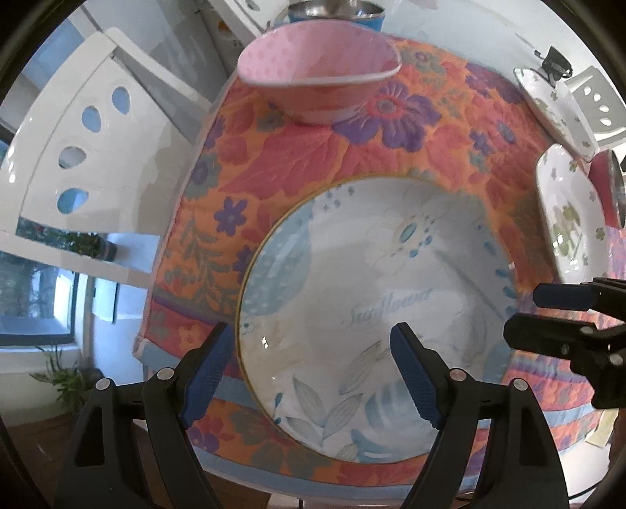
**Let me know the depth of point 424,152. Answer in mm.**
178 mm

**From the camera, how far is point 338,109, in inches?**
6.2 in

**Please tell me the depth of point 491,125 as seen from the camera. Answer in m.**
0.182 m

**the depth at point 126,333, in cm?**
101.8 cm

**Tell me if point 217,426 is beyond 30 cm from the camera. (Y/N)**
N

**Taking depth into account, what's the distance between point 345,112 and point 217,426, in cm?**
28.4 cm

